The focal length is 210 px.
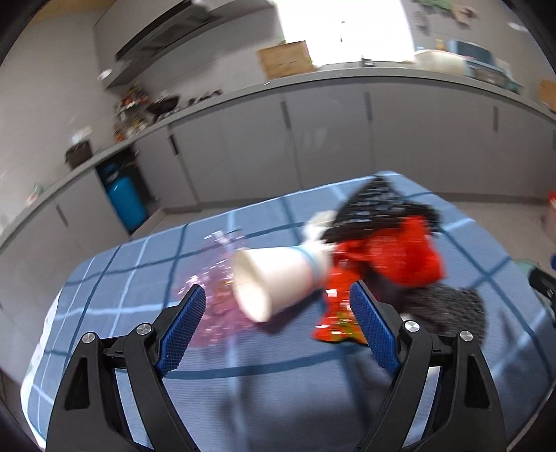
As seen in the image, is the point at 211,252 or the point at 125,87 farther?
the point at 125,87

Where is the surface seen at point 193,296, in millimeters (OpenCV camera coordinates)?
(-40, 34, 96)

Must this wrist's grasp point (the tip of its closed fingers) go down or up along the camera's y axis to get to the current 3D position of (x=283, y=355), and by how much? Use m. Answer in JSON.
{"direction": "down", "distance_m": 0.088}

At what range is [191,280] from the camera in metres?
0.30

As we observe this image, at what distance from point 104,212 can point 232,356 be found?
1578mm

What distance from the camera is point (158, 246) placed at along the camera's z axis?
397 mm

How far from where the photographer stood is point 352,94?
0.86m

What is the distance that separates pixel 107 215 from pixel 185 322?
5.410ft

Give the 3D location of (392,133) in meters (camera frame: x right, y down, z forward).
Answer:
(0.606, -0.490, 0.917)

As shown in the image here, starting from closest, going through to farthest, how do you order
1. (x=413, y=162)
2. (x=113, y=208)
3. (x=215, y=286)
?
(x=215, y=286), (x=413, y=162), (x=113, y=208)

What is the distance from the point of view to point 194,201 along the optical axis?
5.241 ft

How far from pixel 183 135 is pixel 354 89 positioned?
3.571ft

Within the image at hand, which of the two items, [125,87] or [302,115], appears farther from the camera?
[125,87]

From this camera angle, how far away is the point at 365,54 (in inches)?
42.00

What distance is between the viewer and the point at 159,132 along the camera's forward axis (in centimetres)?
127.4

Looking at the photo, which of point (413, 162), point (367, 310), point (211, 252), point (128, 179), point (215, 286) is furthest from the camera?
point (128, 179)

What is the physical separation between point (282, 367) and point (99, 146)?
2.35 metres

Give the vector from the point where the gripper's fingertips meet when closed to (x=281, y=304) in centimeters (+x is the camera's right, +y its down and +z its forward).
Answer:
(0.5, 3.1, 4.8)

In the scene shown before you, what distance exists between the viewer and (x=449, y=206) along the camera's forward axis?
0.29 metres

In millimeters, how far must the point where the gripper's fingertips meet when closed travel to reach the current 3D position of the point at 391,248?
96

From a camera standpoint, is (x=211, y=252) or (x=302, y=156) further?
(x=302, y=156)

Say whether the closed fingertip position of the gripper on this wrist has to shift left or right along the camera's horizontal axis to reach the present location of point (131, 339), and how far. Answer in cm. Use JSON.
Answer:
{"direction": "left", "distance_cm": 5.3}

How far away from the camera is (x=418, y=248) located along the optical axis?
0.437 feet

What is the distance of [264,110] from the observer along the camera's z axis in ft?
3.41

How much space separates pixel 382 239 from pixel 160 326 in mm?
163

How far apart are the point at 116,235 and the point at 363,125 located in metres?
1.78

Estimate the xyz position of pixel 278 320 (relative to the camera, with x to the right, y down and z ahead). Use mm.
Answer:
(3, 99, 216)
